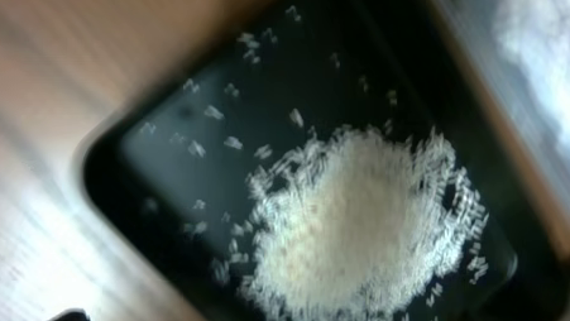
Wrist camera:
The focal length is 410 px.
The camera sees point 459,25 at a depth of 25.5 cm.
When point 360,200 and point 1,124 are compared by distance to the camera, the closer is point 1,124.
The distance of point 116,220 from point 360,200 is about 15.1 cm.
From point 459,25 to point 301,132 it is 11.4 cm.
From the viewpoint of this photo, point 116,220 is 23.5 cm away.
